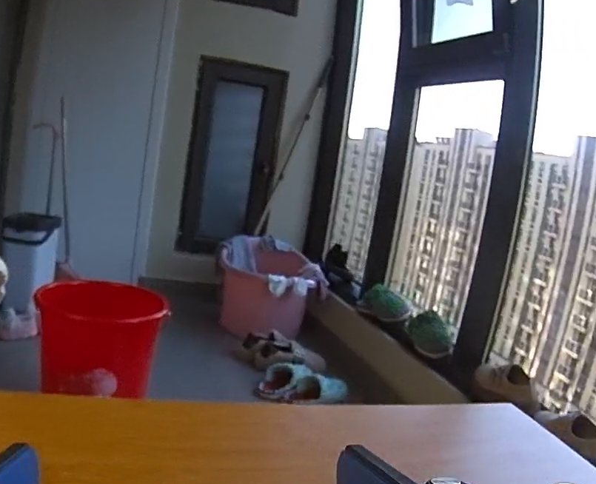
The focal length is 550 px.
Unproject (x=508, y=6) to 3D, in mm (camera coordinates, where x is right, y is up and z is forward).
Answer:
(634, 688, 1432)

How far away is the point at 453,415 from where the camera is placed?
19.47 inches

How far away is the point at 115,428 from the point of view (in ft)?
1.15

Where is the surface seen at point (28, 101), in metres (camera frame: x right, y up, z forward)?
(-1.170, 0.670, 2.234)

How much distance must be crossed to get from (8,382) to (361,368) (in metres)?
1.16

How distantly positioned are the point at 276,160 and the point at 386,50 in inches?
30.17

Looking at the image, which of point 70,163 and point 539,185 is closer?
point 539,185

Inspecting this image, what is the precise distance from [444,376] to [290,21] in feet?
6.08

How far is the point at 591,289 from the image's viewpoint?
4.100 feet

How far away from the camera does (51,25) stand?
2219mm

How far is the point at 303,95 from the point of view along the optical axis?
2.69m

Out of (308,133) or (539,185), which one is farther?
(308,133)

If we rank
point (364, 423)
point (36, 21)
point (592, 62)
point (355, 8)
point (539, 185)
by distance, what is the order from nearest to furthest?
point (364, 423) → point (592, 62) → point (539, 185) → point (36, 21) → point (355, 8)

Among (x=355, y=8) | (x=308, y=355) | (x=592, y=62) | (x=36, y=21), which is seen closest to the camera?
(x=592, y=62)

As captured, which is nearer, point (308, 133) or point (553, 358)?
point (553, 358)

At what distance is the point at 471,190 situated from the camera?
5.688ft

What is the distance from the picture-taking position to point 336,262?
257.8 centimetres

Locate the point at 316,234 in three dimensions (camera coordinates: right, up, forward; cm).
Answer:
(9.3, 4.0, 276.9)

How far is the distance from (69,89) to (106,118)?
0.22 m

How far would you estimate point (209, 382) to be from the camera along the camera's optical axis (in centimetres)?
170.5

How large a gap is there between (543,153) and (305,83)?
1491 mm

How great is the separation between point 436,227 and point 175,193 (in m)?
1.27

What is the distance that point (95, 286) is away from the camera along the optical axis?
1.39m
